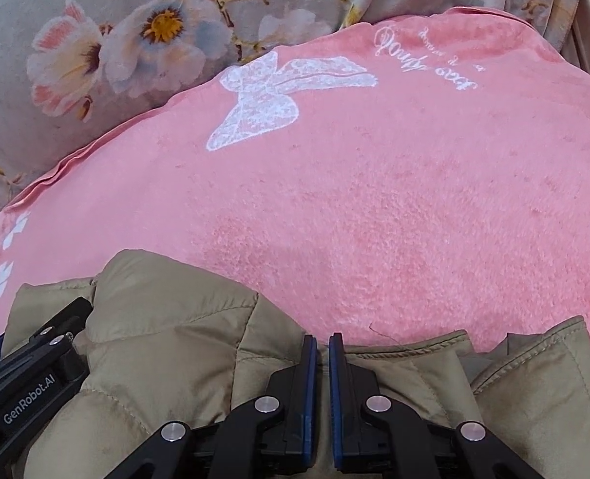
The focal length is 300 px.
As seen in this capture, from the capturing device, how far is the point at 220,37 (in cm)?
43.9

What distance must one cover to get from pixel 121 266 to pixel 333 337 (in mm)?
120

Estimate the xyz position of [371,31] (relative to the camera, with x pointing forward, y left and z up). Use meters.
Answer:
(0.428, -0.122, 0.375)

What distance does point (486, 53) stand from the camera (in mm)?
341

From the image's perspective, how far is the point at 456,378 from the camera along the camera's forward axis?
0.090 m

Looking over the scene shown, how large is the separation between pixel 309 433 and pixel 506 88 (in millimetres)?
377

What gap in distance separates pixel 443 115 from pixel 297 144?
13.6 centimetres

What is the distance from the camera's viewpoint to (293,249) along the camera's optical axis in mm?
173

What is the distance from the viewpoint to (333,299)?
0.142 meters

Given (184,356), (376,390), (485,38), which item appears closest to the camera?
(376,390)

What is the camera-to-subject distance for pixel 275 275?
16.4 centimetres

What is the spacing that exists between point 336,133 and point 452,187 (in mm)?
119

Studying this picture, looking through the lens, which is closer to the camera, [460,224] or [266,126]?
[460,224]

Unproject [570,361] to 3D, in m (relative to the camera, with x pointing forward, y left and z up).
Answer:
(0.075, -0.110, -0.047)

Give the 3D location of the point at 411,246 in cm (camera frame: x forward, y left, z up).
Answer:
(14.9, -6.1, -0.3)

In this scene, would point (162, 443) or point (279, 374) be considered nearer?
point (162, 443)

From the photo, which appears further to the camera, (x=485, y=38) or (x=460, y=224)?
(x=485, y=38)

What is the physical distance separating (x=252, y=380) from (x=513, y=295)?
122 mm

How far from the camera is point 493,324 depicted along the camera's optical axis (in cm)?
10.7

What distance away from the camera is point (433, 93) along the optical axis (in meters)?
0.268

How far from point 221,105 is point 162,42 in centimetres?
18.7

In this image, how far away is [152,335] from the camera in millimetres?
113

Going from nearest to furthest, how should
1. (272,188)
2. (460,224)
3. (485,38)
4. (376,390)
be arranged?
(376,390)
(460,224)
(272,188)
(485,38)
